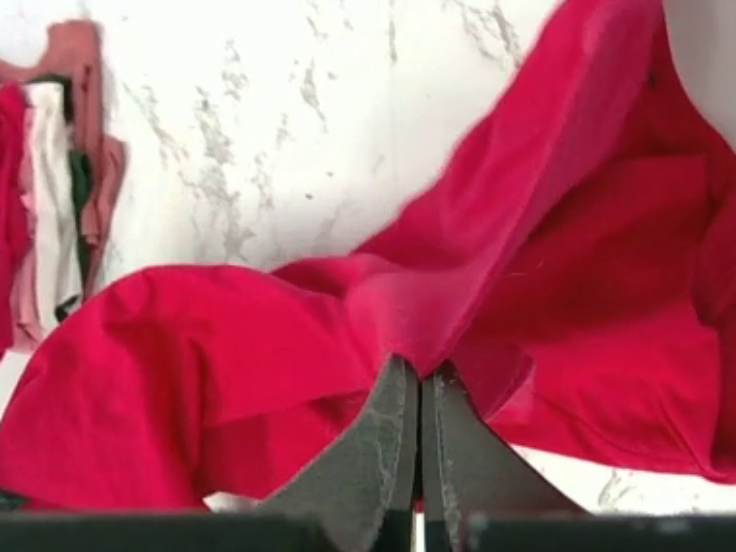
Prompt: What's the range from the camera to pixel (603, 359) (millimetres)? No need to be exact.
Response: about 332 millimeters

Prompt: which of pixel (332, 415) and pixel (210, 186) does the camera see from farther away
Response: pixel (210, 186)

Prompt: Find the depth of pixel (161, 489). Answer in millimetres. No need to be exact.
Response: about 450 millimeters

